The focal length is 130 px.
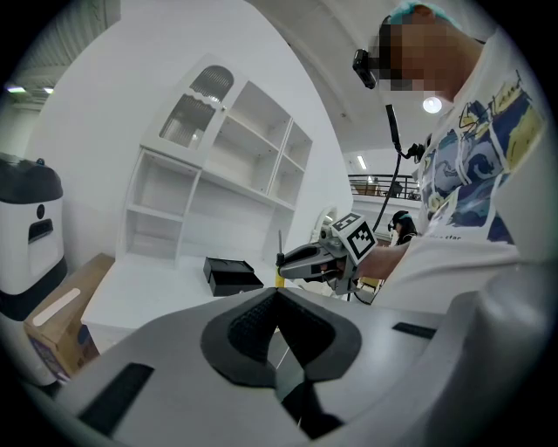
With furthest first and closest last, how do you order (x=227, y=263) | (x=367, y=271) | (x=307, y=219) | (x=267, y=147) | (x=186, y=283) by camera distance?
(x=307, y=219), (x=267, y=147), (x=227, y=263), (x=186, y=283), (x=367, y=271)

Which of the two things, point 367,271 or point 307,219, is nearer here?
point 367,271

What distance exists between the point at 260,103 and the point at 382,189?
16.973 ft

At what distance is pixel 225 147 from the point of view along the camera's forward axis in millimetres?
769

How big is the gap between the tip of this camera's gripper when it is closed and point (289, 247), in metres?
1.296

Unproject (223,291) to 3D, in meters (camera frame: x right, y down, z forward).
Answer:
(-0.222, 0.275, 0.476)

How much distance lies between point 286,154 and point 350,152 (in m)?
4.629

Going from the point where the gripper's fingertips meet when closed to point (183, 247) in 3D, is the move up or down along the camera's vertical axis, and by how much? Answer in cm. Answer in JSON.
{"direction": "down", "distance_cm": 9.7}

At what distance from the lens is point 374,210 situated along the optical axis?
4.028 m

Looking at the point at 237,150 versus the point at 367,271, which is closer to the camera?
the point at 367,271

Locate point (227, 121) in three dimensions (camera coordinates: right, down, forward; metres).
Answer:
(-0.279, -0.552, 0.584)

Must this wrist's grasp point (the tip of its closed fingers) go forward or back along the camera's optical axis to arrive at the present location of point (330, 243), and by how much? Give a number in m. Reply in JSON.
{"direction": "forward", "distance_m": 0.130}

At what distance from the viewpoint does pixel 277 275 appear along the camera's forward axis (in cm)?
24.0

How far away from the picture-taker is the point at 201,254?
0.794m

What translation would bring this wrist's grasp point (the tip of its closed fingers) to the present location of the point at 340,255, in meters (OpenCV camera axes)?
(0.098, 0.002, 0.100)

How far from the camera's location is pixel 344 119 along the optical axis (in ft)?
12.131

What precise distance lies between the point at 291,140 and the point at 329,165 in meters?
0.875

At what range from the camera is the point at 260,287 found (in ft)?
1.922

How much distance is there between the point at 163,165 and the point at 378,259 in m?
0.939

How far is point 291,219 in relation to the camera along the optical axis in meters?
0.999

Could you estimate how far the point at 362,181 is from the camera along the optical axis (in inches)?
178.38

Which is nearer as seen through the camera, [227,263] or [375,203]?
[227,263]

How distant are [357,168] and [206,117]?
558.7cm

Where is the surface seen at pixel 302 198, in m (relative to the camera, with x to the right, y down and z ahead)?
(0.252, -0.266, 1.382)

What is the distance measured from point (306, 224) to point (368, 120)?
4825mm

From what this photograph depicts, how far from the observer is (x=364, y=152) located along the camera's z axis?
417.2cm

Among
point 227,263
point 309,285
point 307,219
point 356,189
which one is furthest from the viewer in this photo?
point 356,189
